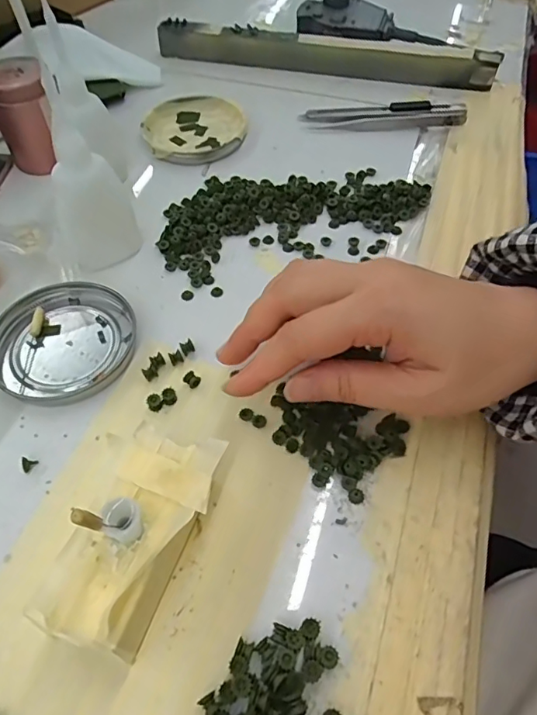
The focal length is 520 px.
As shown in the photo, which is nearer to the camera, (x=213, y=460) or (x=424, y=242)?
(x=213, y=460)

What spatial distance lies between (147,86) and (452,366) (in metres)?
0.38

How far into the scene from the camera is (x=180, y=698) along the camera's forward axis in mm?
194

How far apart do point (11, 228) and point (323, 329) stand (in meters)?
0.22

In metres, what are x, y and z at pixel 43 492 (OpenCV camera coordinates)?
(-0.106, 0.063, 0.243)

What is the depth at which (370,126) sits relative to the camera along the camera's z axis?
409 mm

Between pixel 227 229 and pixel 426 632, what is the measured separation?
25.3 centimetres

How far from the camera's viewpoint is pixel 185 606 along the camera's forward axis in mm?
214

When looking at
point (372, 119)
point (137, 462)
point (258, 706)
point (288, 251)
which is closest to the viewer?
point (258, 706)

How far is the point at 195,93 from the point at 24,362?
0.905ft

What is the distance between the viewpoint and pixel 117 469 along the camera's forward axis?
214 mm

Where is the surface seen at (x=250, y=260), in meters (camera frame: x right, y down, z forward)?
(-0.012, -0.062, 0.328)

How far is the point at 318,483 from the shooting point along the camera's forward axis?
24.2 centimetres

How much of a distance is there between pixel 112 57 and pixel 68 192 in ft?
0.80

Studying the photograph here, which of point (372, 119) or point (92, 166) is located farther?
point (372, 119)

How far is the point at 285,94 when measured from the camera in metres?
0.44

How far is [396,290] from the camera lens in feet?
0.70

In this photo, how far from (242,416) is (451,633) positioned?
13.0 centimetres

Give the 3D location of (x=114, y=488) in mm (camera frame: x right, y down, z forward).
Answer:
(-63, 53, 210)

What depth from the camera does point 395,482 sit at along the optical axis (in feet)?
0.80

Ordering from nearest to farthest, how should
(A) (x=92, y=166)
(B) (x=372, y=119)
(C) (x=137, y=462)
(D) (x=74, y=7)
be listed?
(C) (x=137, y=462) → (A) (x=92, y=166) → (B) (x=372, y=119) → (D) (x=74, y=7)

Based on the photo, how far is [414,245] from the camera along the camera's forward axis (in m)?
0.34

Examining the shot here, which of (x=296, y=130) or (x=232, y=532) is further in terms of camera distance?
(x=296, y=130)
